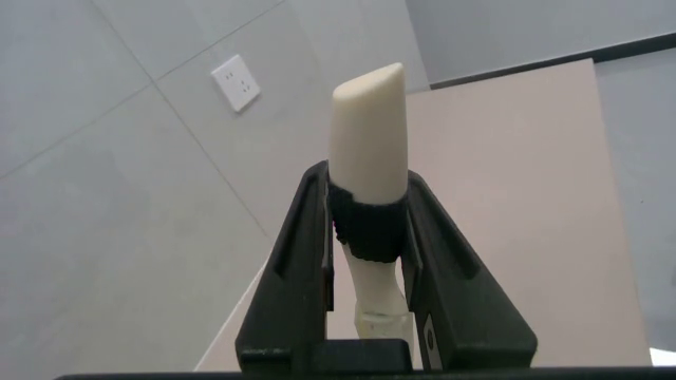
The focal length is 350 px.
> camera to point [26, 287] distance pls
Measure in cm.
40.7
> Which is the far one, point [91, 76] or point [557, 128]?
point [557, 128]
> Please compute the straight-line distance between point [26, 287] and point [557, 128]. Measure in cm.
91.2
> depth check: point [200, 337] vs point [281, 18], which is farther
point [281, 18]
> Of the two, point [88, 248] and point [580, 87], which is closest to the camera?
point [88, 248]
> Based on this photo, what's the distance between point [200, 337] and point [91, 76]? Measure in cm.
44.8
